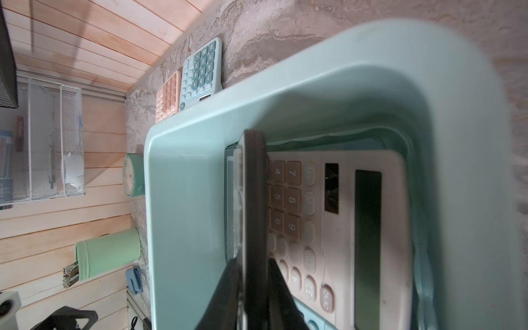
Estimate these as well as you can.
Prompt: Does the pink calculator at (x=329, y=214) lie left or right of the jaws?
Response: right

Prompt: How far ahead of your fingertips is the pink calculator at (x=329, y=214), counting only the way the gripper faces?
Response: 0.044 m

